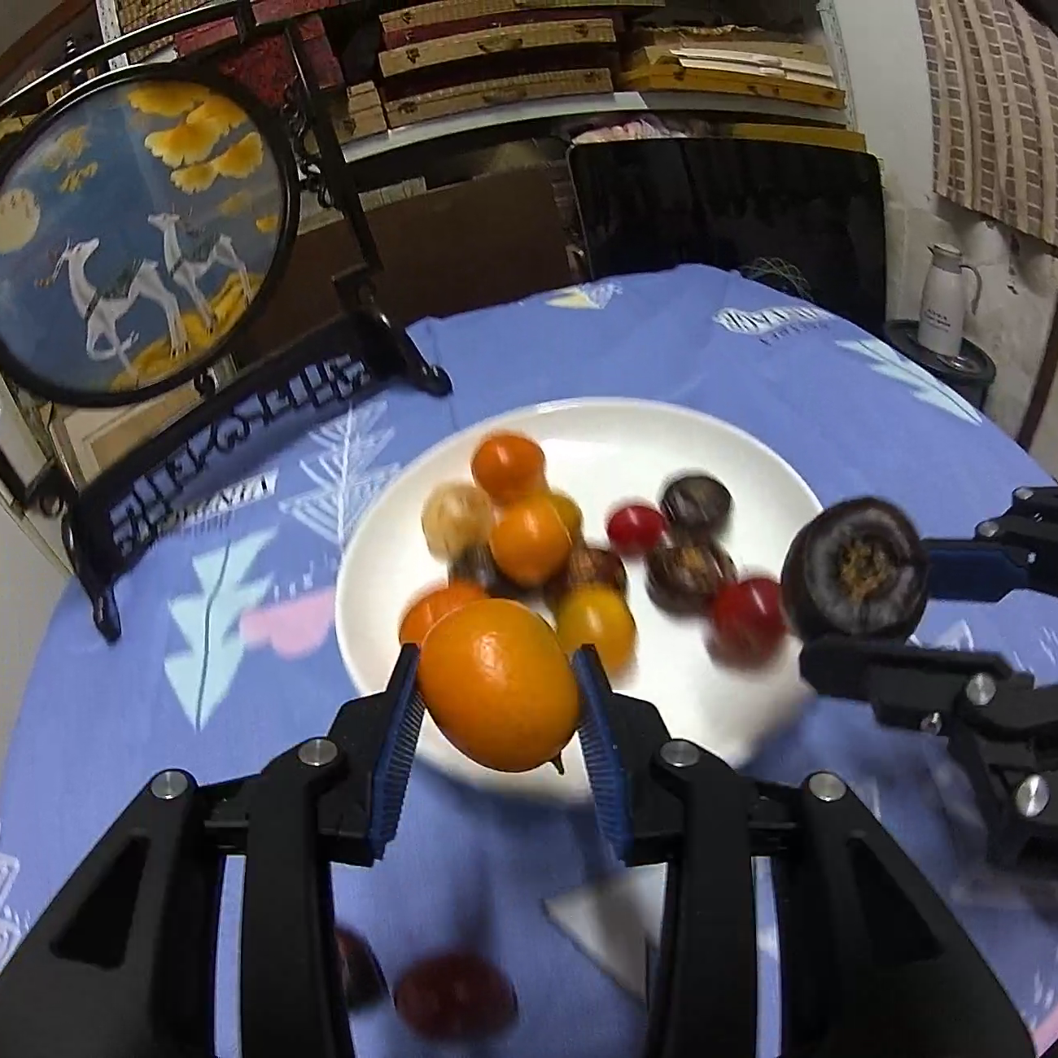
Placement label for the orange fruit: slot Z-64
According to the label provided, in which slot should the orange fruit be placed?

Slot Z-64

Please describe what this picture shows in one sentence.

Black gripper jaws hold an orange fruit in front of a plate of assorted small round produce on a patterned tablecloth, while another gripper at the right holds a dark round item.

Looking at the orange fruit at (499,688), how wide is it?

3.1 centimeters

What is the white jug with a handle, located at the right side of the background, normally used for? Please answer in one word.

Pouring

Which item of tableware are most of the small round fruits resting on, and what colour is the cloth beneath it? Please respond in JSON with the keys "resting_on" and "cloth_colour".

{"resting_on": "white plate", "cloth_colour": "blue"}

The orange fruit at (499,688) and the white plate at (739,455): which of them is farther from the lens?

The white plate

